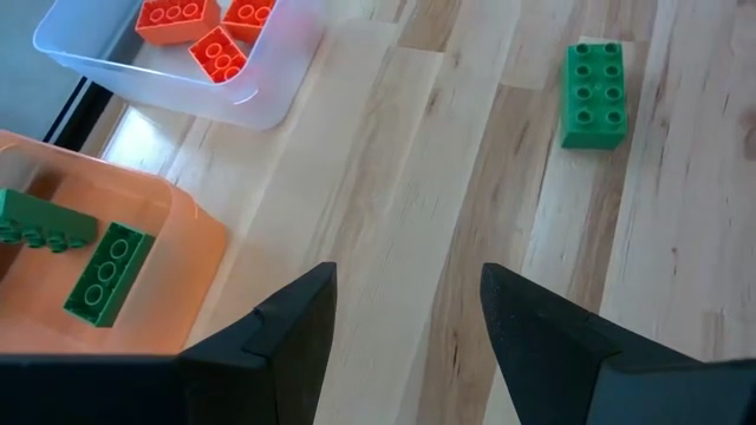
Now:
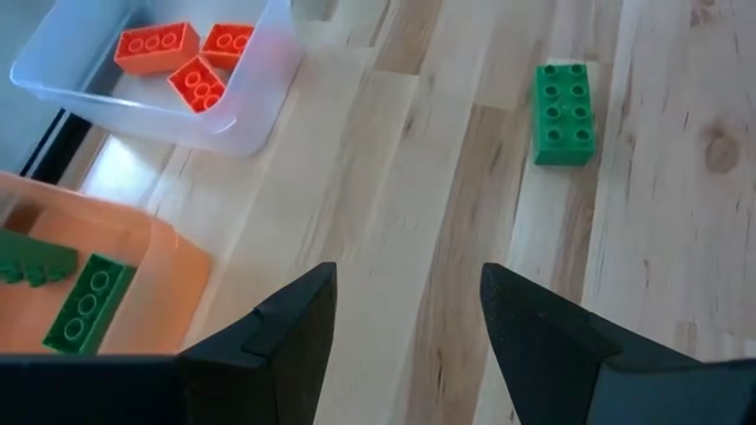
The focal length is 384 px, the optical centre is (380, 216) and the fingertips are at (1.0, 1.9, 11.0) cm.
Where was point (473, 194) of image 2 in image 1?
[496, 174]
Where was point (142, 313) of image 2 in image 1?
[161, 281]
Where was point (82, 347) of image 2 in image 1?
[101, 313]
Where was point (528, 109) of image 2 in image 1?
[557, 89]
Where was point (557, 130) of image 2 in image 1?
[587, 111]
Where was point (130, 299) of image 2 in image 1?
[149, 267]
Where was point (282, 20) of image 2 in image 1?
out of view
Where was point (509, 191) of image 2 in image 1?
[534, 173]
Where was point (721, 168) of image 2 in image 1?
out of view
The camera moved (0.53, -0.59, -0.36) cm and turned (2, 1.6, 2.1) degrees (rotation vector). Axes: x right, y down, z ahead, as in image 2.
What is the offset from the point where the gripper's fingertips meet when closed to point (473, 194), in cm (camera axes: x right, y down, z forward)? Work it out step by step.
Same point in image 1: (496, 174)
Lens distortion: small
Without the rotation = (496, 174) rotated by (-2, -1.6, -2.1) degrees = (483, 184)
Disparity in x = 483 − 473 = 10 px
Pixels from centre = 483 − 380 = 103 px
Depth = (focal length × move right − pixels from centre × move ahead) ÷ disparity = (384 × 0.53 − 103 × (-0.36)) ÷ 10 = (203.52 − (-37.08)) ÷ 10 = 240.6 ÷ 10 = 24.1 cm
Right of the camera = (x − centre x) × depth ÷ focal length = (473 − 380) × 24.1 ÷ 384 = 5.8 cm
Down from the camera = (y − centre y) × depth ÷ focal length = (194 − 216) × 24.1 ÷ 384 = -1.4 cm
From the fingertips = (right, down, depth) − fingertips = (5.8, -1.4, 24.1) − (1.0, 1.9, 11.0) = (4.8, -3.3, 13.1) cm
Between the fingers? no
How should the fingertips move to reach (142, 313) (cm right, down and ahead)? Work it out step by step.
Same point in image 1: (161, 281)
Lens distortion: small
Without the rotation = (161, 281) rotated by (-2, -1.6, -2.1) degrees = (148, 304)
Disparity in y = 304 − 313 = -9 px, too small to triangulate
Estimated depth ≈ 20.3 cm
Right of the camera ≈ -12.8 cm
Down from the camera ≈ 5.2 cm
From the fingertips = (right, down, depth) − fingertips = (-12.8, 5.2, 20.3) − (1.0, 1.9, 11.0) = (-13.8, 3.3, 9.3) cm
Between the fingers? no
